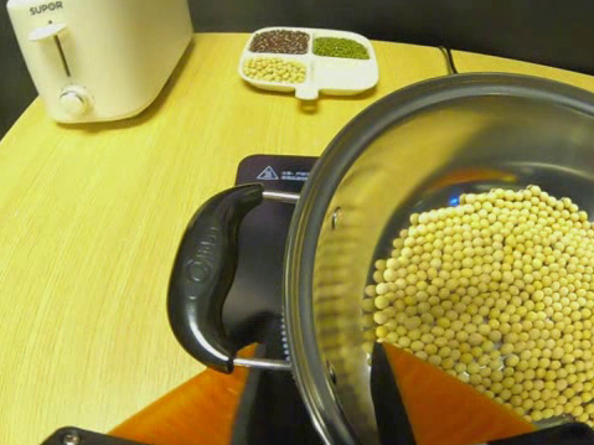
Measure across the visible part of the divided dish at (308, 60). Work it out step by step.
Physical span ≈ 14.3 cm
Edges: (238, 65), (377, 65)
Span in the image = 377 - 238 = 139 px
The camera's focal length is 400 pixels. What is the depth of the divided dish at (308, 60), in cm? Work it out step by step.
Depth = focal length × physical span / span in the image = 400 × 14.3 / 139 = 41.2 cm
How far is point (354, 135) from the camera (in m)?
0.154
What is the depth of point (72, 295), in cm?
20.8
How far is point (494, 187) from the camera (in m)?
0.214
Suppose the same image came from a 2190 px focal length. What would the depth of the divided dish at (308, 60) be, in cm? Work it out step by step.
Depth = focal length × physical span / span in the image = 2190 × 14.3 / 139 = 225.3 cm
